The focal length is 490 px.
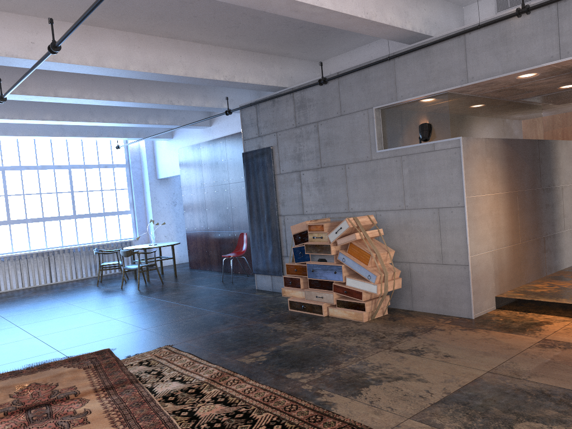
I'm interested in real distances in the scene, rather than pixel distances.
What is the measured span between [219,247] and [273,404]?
8300mm

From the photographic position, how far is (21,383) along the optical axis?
4.84 meters

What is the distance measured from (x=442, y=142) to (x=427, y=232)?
112 cm

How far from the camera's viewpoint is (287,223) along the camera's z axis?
27.1 ft

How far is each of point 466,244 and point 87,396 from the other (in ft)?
14.0

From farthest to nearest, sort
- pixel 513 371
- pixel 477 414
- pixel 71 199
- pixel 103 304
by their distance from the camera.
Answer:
pixel 71 199, pixel 103 304, pixel 513 371, pixel 477 414

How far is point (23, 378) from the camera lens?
4.99 meters

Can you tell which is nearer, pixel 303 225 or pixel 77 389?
pixel 77 389

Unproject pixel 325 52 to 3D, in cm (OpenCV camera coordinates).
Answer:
(31, -287, 822)

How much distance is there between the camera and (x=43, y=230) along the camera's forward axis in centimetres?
1259

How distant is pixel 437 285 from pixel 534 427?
10.0 ft

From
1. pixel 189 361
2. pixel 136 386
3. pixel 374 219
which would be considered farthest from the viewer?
pixel 374 219

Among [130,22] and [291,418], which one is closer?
[291,418]

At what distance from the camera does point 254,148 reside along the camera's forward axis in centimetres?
873

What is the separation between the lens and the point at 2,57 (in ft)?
18.3

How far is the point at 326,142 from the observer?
7379 mm

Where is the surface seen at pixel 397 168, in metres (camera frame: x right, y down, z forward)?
(1.18, -0.74, 6.45)

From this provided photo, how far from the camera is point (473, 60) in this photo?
5.52 m

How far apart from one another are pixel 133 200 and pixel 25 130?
12.4ft

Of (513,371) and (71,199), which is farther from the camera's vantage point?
(71,199)

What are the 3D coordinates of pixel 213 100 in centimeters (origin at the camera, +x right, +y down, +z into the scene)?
(-178, -239, 944)

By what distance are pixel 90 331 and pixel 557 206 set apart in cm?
707

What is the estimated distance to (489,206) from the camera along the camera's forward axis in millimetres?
6133
